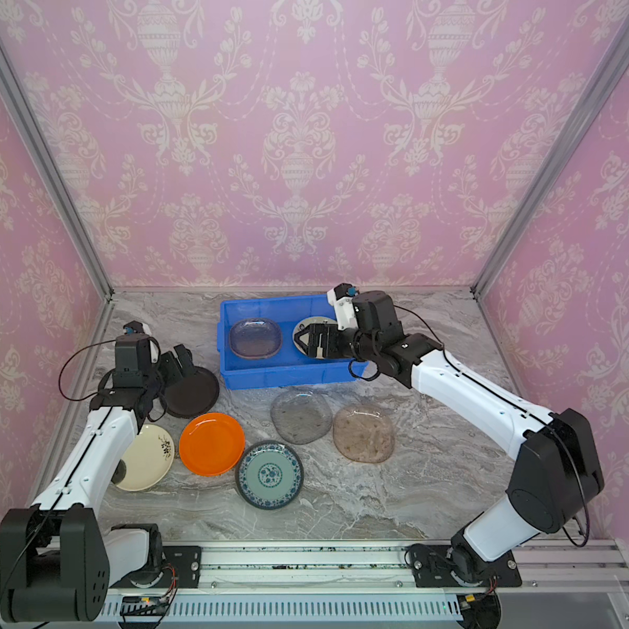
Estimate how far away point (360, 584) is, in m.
0.743
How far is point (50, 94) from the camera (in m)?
0.834
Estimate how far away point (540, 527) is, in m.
0.472
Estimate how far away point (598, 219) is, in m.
0.825
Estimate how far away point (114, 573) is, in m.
0.541
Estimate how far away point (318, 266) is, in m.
1.206
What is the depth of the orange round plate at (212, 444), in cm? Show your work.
Edge pixels: (179, 444), (245, 444)
Physical size ≈ 15.3 cm
Size in pixels = 245 − 179 = 66 px
Focal length ≈ 390 px
Depth = focal length × physical size ÷ size in pixels = 390 × 15.3 ÷ 66 = 90.4 cm
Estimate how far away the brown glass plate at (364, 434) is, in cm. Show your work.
Edge pixels: (364, 406), (364, 463)
Physical size ≈ 13.7 cm
Size in pixels = 463 − 406 = 57 px
Depth = focal length × physical size ÷ size in pixels = 390 × 13.7 ÷ 57 = 93.7 cm
